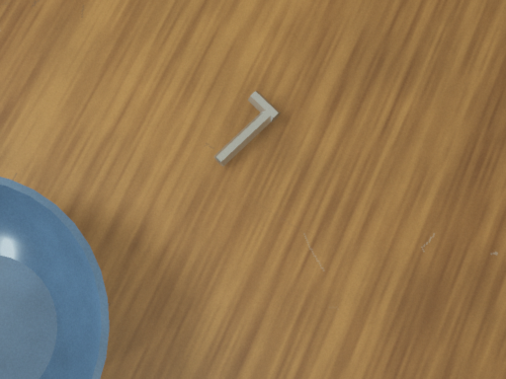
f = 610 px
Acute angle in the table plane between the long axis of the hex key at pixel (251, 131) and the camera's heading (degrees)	46
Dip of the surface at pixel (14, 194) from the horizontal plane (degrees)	65
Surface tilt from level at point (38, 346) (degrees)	0
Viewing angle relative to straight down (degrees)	13
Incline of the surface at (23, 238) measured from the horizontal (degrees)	42
